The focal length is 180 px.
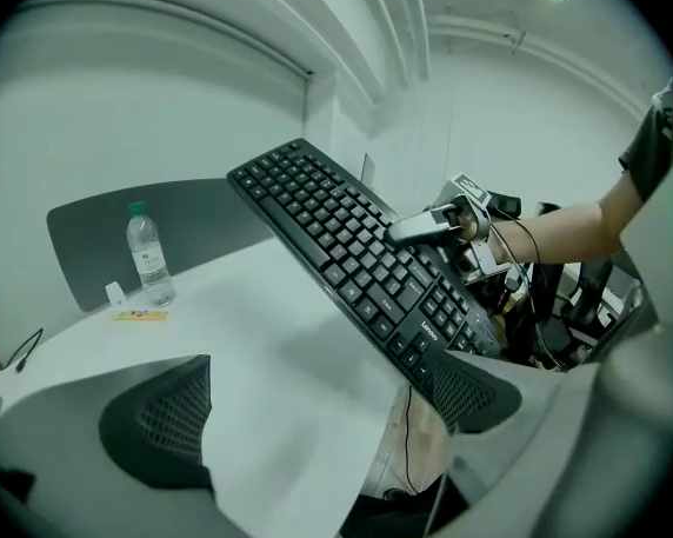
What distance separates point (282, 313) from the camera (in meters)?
0.337

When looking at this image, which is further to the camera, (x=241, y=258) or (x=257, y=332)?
(x=241, y=258)

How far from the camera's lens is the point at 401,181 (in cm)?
179.3

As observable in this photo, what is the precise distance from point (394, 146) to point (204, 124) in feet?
6.003

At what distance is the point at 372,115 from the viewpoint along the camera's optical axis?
1.550 metres

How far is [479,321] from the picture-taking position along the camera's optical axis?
158 millimetres

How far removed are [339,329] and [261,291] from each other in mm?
202

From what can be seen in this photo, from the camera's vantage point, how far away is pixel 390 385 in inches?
9.02

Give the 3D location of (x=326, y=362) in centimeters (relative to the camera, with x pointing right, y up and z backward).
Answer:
(-1.4, -14.3, -25.5)

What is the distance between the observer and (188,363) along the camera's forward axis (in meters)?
0.074

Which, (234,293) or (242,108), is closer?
(234,293)

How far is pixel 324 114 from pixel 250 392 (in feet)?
4.561

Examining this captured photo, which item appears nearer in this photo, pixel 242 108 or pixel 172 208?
pixel 172 208

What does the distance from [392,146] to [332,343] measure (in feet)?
6.931

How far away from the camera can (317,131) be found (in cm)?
99.3

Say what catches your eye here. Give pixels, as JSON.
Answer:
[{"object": "keyboard", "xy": [352, 252]}]

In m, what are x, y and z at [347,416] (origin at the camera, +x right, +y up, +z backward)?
(0.016, -0.184, -0.186)

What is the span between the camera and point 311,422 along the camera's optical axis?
17.4 cm
